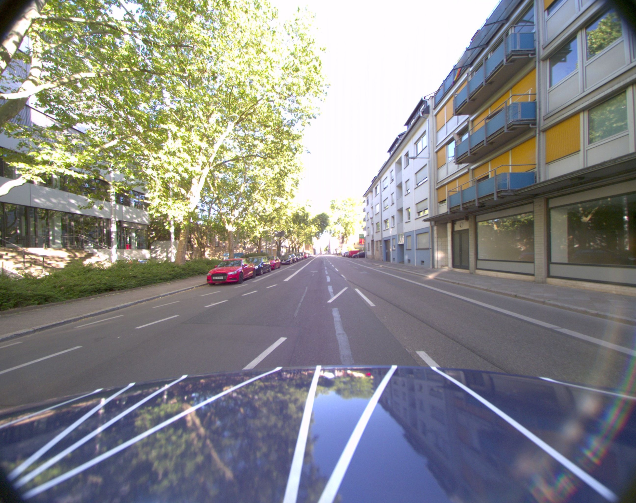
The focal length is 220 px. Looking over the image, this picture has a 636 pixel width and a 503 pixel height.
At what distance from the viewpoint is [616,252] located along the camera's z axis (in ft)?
41.2

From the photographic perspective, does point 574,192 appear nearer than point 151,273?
Yes

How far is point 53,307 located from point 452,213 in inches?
684

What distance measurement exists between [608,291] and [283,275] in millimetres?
15332

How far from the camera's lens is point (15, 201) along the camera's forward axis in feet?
51.6

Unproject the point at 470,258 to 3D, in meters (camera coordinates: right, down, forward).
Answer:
(8.86, 0.27, 13.11)

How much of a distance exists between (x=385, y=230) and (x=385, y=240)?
5.62ft

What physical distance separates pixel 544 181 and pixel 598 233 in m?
8.13

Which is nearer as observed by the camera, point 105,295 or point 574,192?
point 574,192

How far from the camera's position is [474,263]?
12790 millimetres

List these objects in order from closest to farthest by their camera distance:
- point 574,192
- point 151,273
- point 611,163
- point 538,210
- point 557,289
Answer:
1. point 611,163
2. point 574,192
3. point 557,289
4. point 538,210
5. point 151,273

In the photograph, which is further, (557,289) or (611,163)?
(557,289)

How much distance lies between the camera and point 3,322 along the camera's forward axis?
232 inches

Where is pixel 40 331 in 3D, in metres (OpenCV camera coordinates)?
(-6.70, 1.86, 5.36)

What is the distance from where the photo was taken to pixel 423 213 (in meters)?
19.2

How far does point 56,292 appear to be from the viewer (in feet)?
25.8

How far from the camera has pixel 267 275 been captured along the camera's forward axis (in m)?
17.6

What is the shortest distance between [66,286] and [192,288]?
4.44m

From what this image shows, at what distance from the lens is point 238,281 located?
1213cm

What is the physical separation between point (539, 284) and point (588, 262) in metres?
7.36

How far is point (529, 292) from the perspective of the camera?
26.2 feet

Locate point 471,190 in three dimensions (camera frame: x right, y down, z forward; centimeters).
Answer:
(736, -307, 1079)

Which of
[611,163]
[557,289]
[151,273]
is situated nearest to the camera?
[611,163]
